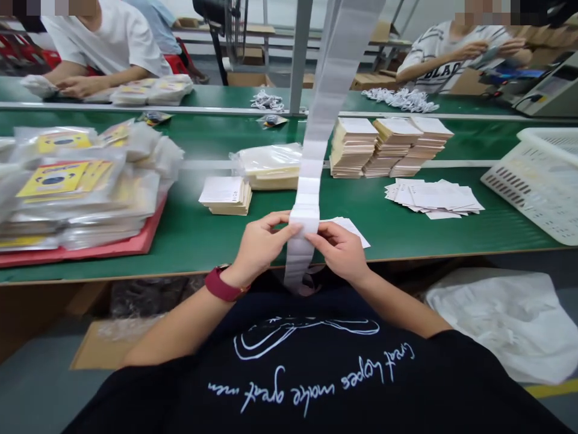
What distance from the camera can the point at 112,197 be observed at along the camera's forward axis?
294 millimetres

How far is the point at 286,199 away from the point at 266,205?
0.174 ft

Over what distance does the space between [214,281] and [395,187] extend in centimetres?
49.6

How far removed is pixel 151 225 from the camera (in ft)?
1.11

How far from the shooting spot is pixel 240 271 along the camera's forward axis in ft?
0.78

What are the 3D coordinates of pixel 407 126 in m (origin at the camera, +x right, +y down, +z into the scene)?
(0.262, -0.266, 0.417)

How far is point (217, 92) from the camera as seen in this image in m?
1.11

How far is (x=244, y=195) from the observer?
0.39 meters

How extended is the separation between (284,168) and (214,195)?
15.8 cm

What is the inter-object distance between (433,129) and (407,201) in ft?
0.70

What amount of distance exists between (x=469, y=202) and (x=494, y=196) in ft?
0.43

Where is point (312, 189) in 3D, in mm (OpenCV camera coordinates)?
(46, -70, 362)

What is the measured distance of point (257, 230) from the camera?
25.0cm

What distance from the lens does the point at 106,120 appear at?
0.78 meters

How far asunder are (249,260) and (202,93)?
1.24 meters

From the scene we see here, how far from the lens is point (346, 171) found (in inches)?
19.28

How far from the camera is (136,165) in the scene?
0.36 metres

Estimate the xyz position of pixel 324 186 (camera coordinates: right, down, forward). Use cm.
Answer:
(9.7, -11.0, 51.4)
